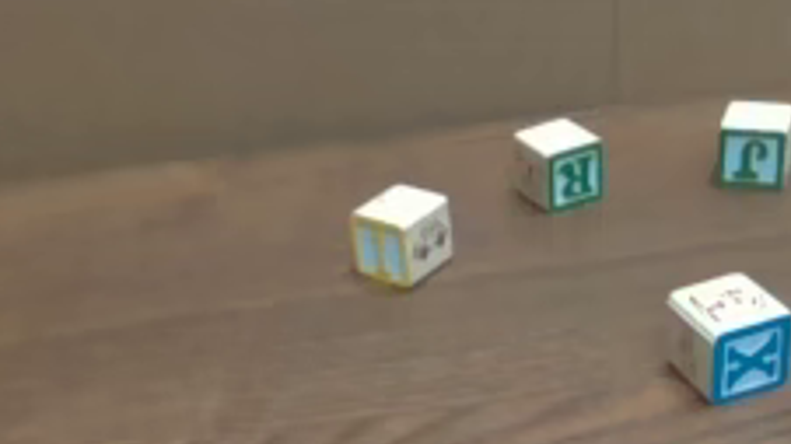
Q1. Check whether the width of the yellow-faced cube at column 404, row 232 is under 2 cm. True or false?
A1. False.

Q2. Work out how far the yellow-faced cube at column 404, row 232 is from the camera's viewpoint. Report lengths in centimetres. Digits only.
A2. 46.2

